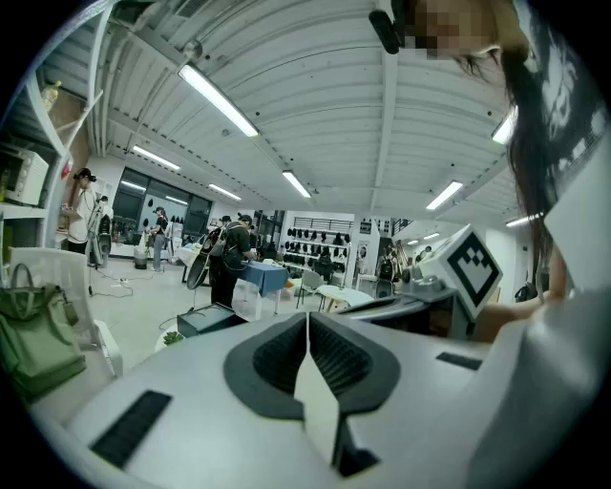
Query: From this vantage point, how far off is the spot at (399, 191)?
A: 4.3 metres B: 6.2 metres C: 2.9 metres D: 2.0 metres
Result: C: 2.9 metres
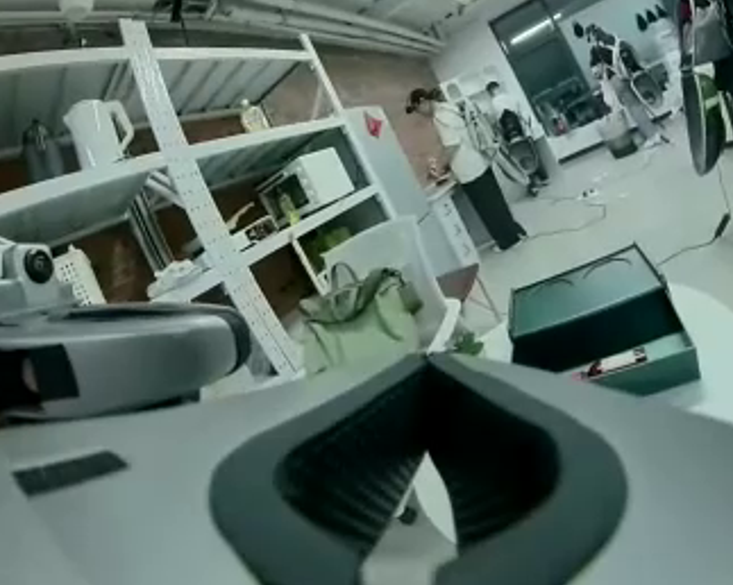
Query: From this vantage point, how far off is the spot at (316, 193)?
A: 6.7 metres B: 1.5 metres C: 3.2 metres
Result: B: 1.5 metres
